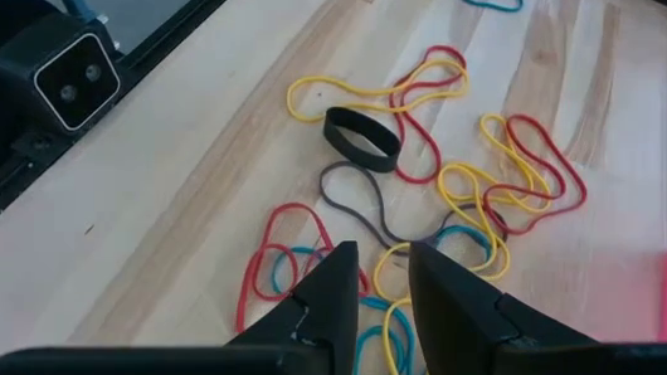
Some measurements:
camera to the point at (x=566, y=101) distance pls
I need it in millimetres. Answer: It's 329 millimetres away.
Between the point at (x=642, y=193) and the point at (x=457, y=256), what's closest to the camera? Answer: It's the point at (x=457, y=256).
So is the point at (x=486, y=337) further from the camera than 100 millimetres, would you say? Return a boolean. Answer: False
